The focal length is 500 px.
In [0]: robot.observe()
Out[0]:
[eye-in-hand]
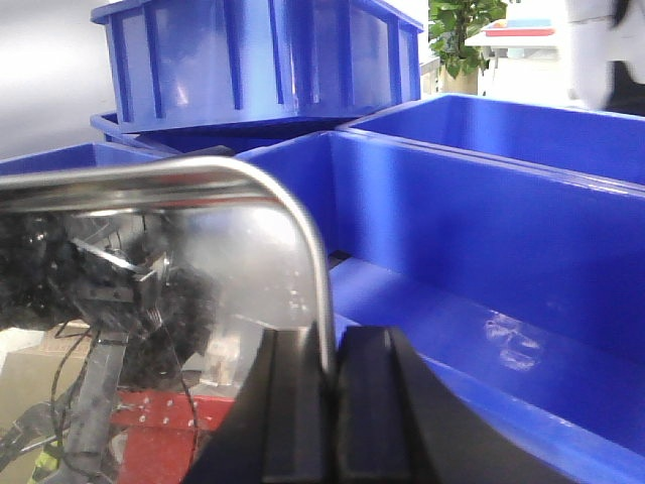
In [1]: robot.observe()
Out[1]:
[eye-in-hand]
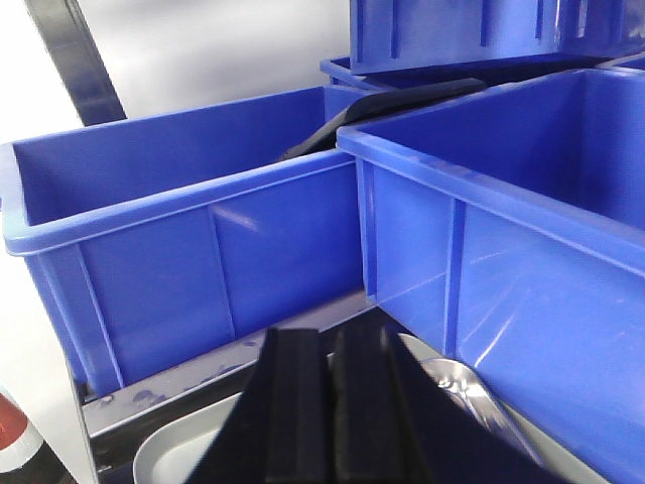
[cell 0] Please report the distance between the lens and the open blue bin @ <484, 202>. 0.539 metres
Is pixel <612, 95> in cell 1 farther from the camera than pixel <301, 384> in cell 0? yep
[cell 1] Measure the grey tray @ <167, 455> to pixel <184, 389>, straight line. 0.050 metres
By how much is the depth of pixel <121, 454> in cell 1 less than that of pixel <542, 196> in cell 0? 0.129 metres
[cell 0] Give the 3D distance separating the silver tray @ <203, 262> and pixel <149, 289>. 0.026 metres
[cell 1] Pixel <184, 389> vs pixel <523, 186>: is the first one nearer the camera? yep
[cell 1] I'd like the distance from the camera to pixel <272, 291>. 0.469 metres
